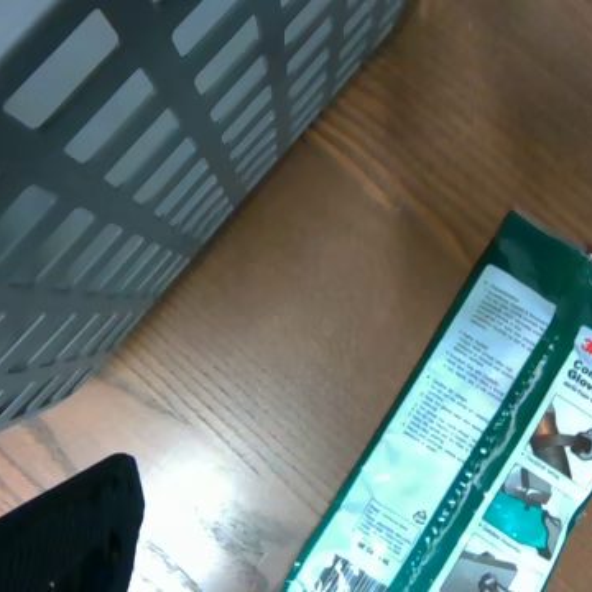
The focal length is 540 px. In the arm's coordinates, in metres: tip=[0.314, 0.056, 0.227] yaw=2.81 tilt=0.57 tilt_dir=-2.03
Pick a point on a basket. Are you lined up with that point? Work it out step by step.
Basket: pixel (37, 198)
Going straight down, the gripper lands at: (334, 394)
Offset right in the image ≈ -0.074 m
Offset up in the image ≈ 0.059 m
Image right, in the arm's axes = (cos(yaw), sin(yaw)) = (cos(2.81), sin(2.81)) = (-0.946, 0.326)
Image up, in the arm's axes = (-sin(yaw), cos(yaw)) = (-0.326, -0.946)
Move = offset right × image right + offset up × image up = -0.074 × (-0.946, 0.326) + 0.059 × (-0.326, -0.946) = (0.051, -0.080) m
Target = tip + move = (0.314, 0.056) + (0.051, -0.080) = (0.365, -0.024) m
Distance to move = √(0.051² + (-0.080)²) = 0.095 m
Lined up (within 0.02 m)? 0.095 ≥ 0.02, so no
